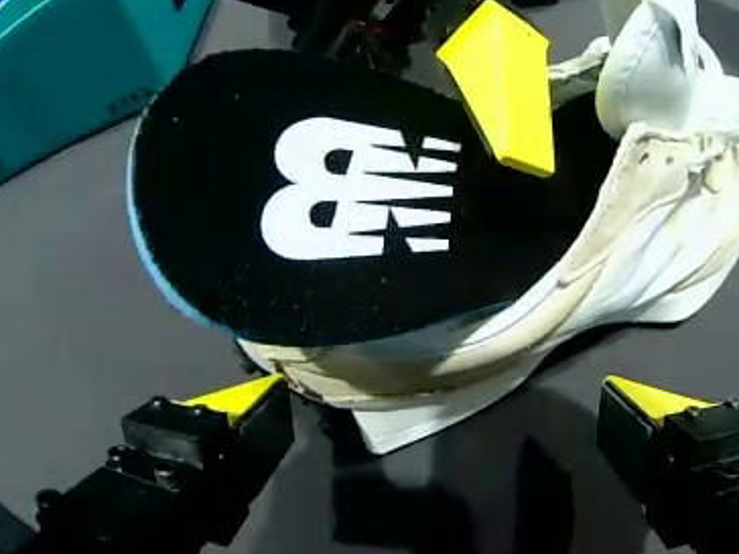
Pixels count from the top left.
the surface at (104, 173) camera range	0.301 metres
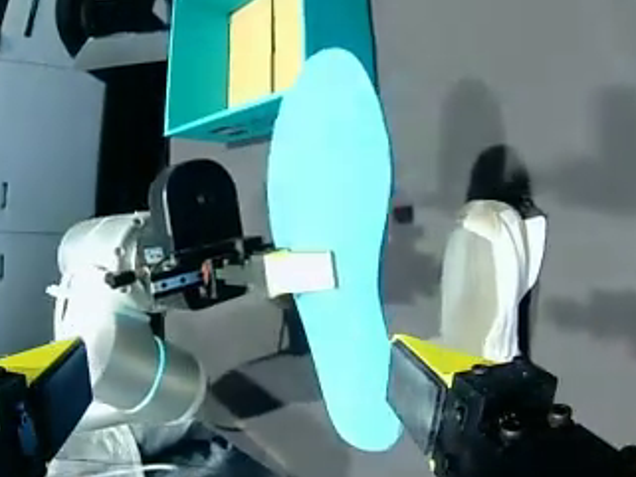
the insole located at (333, 236) camera range	0.243 metres
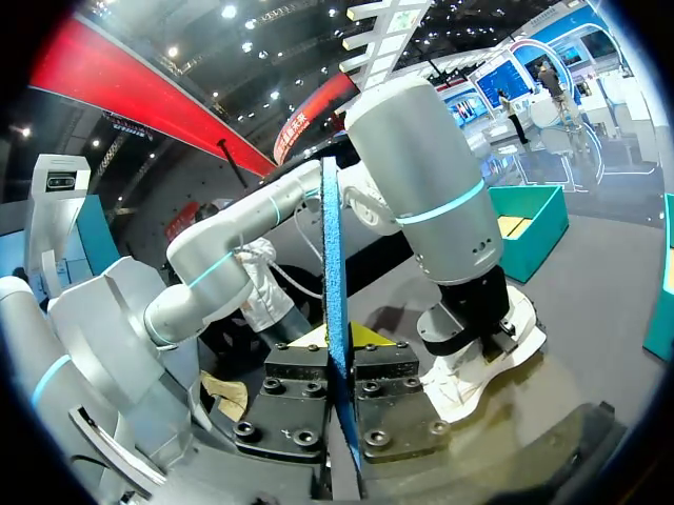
the surface at (320, 71) camera range	5.101 metres
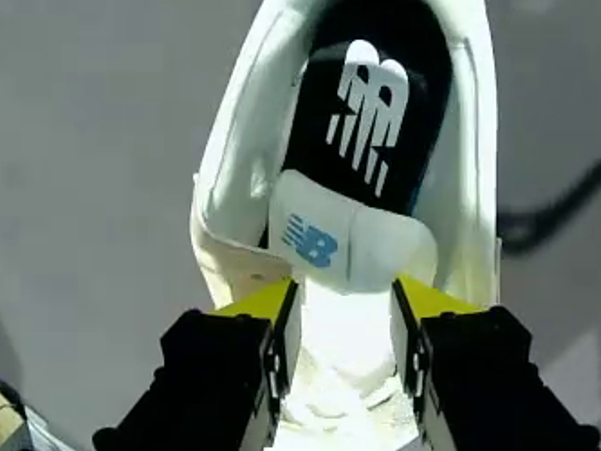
the surface at (177, 83) camera range	0.191 metres
